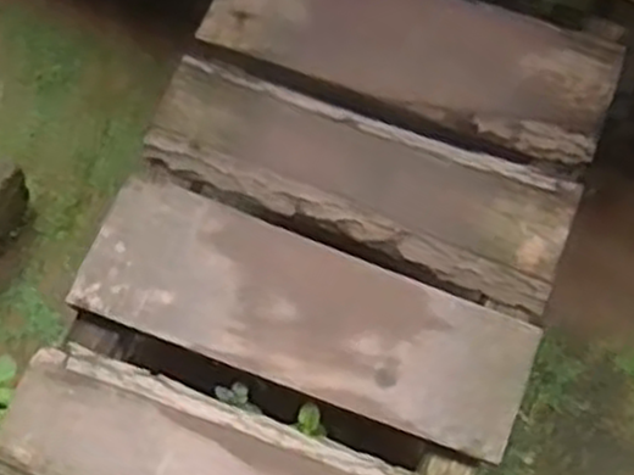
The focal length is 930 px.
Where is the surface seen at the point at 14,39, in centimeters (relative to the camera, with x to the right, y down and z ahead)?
(-69.2, -45.1, 214.6)

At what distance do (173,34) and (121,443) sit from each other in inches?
38.84

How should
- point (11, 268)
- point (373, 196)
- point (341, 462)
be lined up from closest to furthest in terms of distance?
point (341, 462) < point (373, 196) < point (11, 268)

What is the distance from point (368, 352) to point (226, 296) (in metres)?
0.252

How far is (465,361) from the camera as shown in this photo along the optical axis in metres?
1.462

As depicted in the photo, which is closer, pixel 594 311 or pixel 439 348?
pixel 439 348

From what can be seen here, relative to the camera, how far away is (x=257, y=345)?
4.903 ft

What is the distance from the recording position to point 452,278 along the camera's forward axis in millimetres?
1532

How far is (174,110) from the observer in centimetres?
164.4

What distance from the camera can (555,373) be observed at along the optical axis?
5.872 feet

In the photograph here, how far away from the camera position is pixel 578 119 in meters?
1.593

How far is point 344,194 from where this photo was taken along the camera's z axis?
1571mm

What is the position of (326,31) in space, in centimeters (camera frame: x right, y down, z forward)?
(1.7, -37.8, 172.3)

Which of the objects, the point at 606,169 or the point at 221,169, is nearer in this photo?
the point at 221,169

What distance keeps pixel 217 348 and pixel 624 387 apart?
2.680ft

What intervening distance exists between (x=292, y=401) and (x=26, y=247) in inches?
27.05

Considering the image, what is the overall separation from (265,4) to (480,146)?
0.483 meters

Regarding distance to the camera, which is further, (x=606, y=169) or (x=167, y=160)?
(x=606, y=169)

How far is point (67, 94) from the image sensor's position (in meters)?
2.091

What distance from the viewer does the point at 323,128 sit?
1587 mm

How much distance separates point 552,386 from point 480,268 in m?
0.384

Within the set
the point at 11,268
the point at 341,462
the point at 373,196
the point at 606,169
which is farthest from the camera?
the point at 606,169

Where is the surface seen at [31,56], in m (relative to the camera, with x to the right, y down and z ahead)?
(-0.648, -0.409, 2.128)
